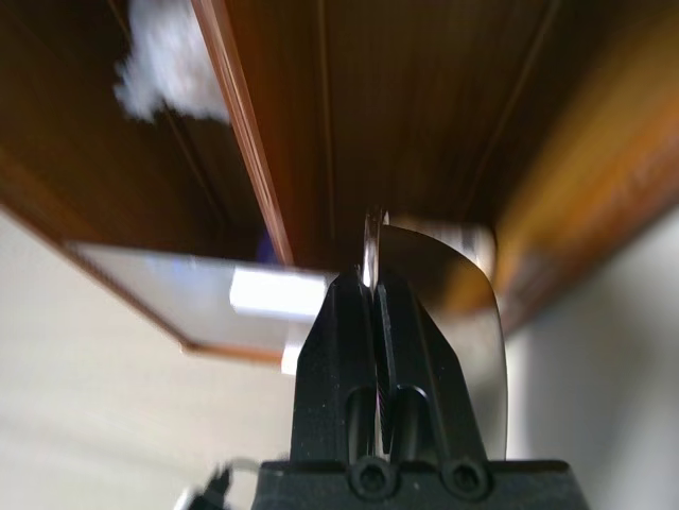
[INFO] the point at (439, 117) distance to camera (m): 0.34
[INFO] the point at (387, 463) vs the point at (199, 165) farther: point at (199, 165)
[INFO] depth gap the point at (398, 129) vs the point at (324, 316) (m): 0.27
